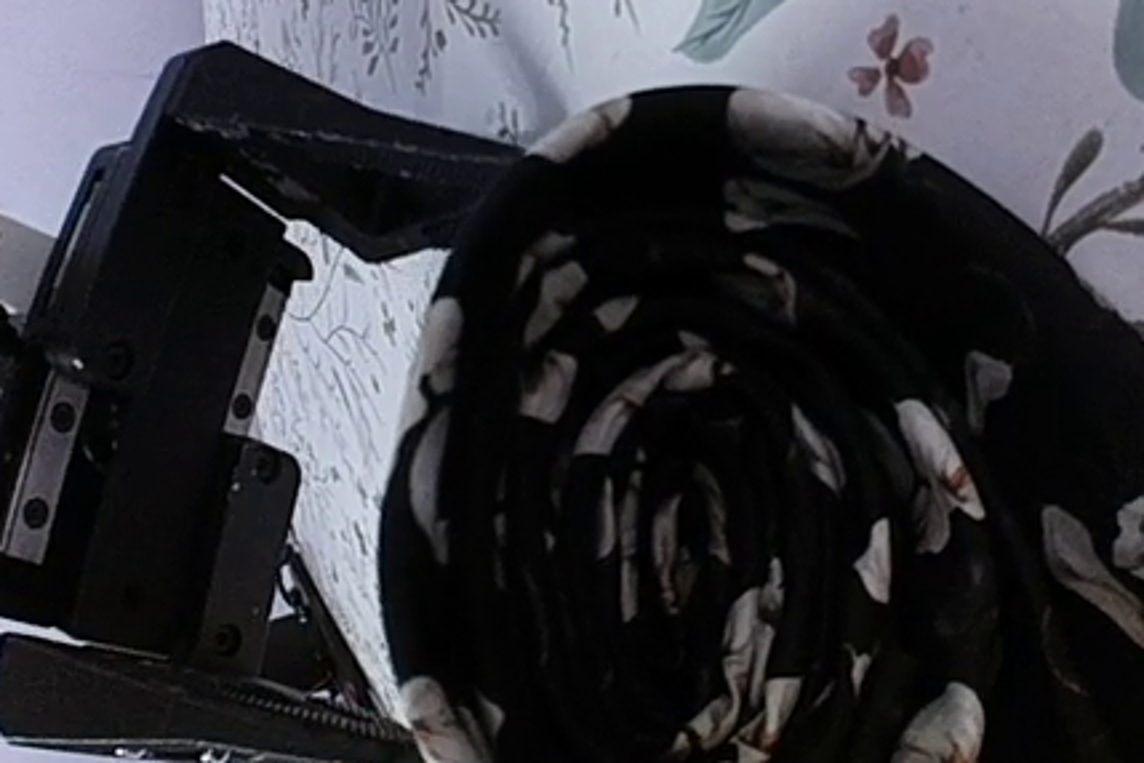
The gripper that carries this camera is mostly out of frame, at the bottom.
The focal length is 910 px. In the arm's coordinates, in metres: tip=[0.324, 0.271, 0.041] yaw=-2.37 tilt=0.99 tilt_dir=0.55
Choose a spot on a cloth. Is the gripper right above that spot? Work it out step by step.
Cloth: at (830, 580)
Where the gripper would land: (893, 635)
Offset right in the picture: about 0.011 m (measured in the arm's xy plane; from this camera angle, the point appears left of the landing spot)
Offset up in the picture: about 0.026 m
Picture right, in the arm's axes = (cos(yaw), sin(yaw)) = (cos(-2.37), sin(-2.37)) = (-0.717, -0.697)
Picture up, in the arm's axes = (-sin(yaw), cos(yaw)) = (0.697, -0.717)
Move = offset right * picture right + offset up * picture up = 0.011 * (-0.717, -0.697) + 0.026 * (0.697, -0.717) = (0.010, -0.026) m
New position = tip + move = (0.324, 0.271) + (0.010, -0.026) = (0.334, 0.245) m
Distance to move = sqrt(0.010^2 + (-0.026)^2) = 0.028 m
Lined up (within 0.02 m)? 0.028 >= 0.02, so no
